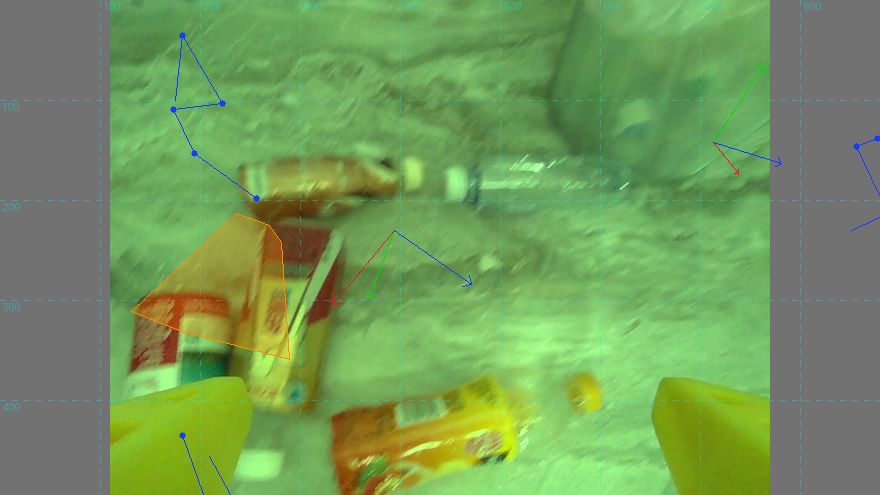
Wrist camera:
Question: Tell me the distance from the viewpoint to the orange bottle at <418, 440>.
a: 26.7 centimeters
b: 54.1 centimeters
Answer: a: 26.7 centimeters

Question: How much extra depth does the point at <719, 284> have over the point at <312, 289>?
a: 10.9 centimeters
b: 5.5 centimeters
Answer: a: 10.9 centimeters

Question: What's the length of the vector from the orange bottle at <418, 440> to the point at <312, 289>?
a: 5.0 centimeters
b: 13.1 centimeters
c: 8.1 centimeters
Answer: b: 13.1 centimeters

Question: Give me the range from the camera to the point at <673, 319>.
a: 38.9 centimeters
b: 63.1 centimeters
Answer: a: 38.9 centimeters

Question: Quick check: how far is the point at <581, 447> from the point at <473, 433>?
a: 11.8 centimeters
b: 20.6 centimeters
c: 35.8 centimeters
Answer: a: 11.8 centimeters

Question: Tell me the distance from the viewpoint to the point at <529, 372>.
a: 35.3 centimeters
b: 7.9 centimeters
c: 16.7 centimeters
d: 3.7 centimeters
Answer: a: 35.3 centimeters

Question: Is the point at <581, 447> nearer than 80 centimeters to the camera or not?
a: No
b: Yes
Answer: b: Yes

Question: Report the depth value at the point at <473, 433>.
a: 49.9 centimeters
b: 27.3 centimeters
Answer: b: 27.3 centimeters

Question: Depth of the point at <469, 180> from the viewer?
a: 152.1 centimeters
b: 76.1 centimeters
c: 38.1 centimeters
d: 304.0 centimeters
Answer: c: 38.1 centimeters

